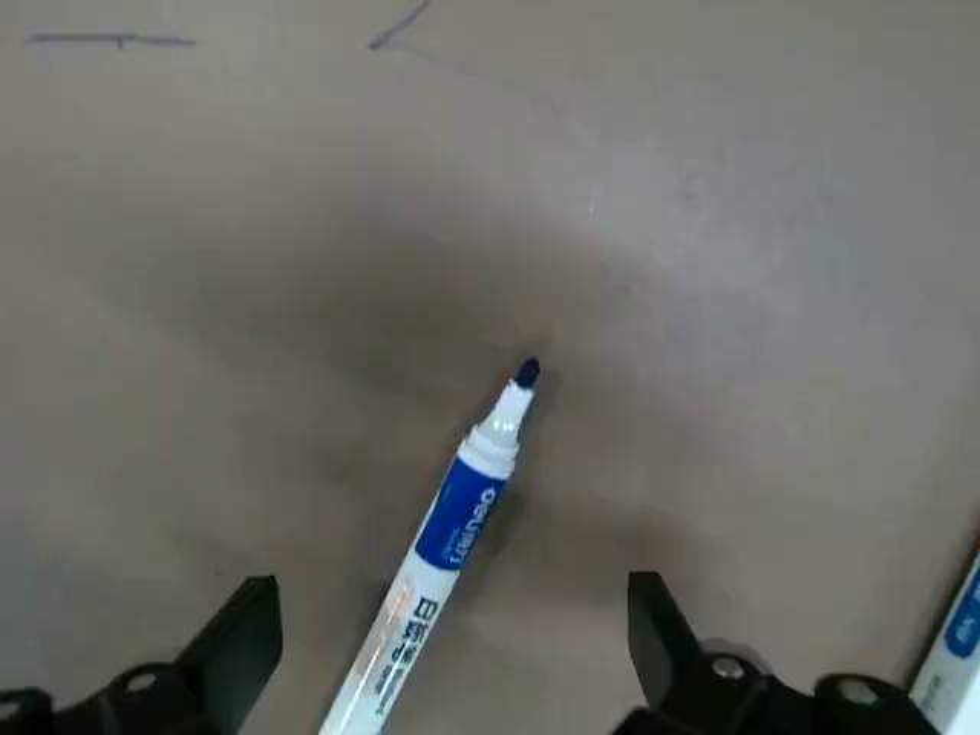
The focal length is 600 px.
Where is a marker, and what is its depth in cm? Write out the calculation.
Location: (470, 489)
Endpoints: (414, 540), (463, 564)
Size in the image = √((463 − 414)² + (564 − 540)²) = 55 px
Actual size ≈ 1.4 cm
Distance from the camera = focal length × actual size / size in the image = 600 × 1.4 / 55 = 15.3 cm
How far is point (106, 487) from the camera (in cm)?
17.2
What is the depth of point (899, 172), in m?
0.14
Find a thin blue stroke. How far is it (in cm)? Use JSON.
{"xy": [383, 39], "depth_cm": 14.4}
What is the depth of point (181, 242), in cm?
15.7
